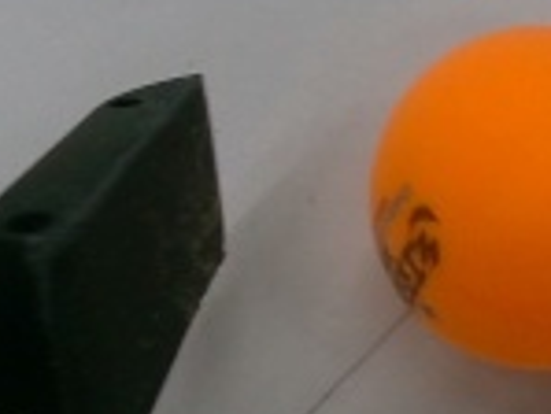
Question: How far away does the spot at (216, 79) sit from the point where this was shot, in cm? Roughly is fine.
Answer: approximately 12 cm

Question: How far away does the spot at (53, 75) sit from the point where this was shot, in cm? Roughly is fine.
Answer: approximately 13 cm

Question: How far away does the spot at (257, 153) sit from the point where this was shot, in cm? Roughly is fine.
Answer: approximately 12 cm

